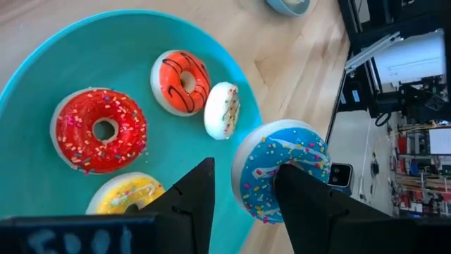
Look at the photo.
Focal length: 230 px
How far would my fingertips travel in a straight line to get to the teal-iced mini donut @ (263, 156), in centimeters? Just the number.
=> 2.0
